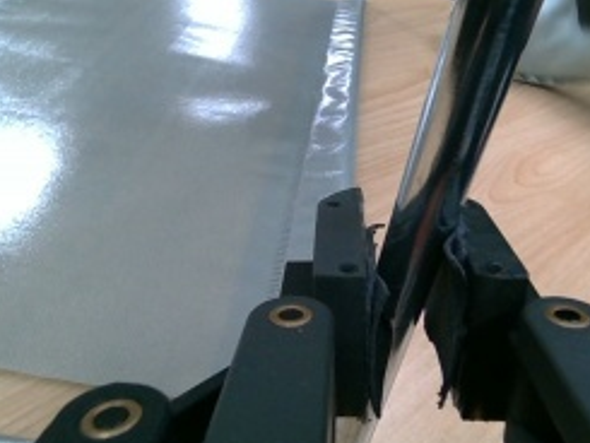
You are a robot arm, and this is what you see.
[request] If I'm looking through this camera, how far away is pixel (504, 229)?
A. 247 millimetres
B. 158 millimetres
[reply] A. 247 millimetres
[request] So how far away from us is the upright chrome post at (473, 95) in this picture?
A. 109 millimetres
B. 35 millimetres
C. 51 millimetres
D. 75 millimetres
[reply] D. 75 millimetres
[request] pixel (547, 239) or pixel (540, 143) nearer to camera
A. pixel (540, 143)
B. pixel (547, 239)
[reply] B. pixel (547, 239)
[request] Pixel (167, 176) is further than pixel (497, 434) by how much?
A. 80 millimetres
B. 126 millimetres
C. 52 millimetres
[reply] A. 80 millimetres
[request] Let me know the depth of pixel (429, 297).
A. 96 millimetres
B. 163 millimetres
[reply] A. 96 millimetres
[request] So how far away from us is pixel (8, 164) in this picture?
A. 234 millimetres
B. 364 millimetres
[reply] A. 234 millimetres
